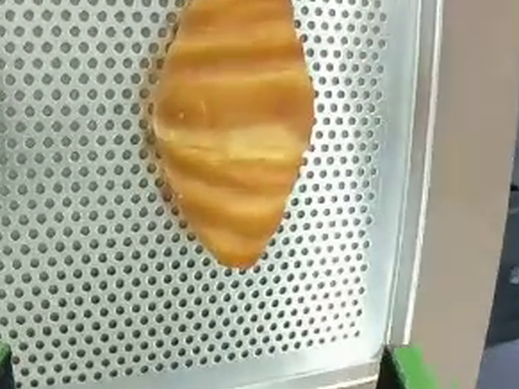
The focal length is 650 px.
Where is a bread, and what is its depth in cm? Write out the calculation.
Location: (232, 113)
Opposite edges: (158, 75), (310, 128)
Span in the image = √((310 − 158)² + (128 − 75)²) = 161 px
Real span ≈ 6.8 cm
Distance from the camera = focal length × real span / span in the image = 650 × 6.8 / 161 = 27.5 cm
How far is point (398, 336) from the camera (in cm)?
36.9
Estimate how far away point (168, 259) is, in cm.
31.4
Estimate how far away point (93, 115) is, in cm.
28.8
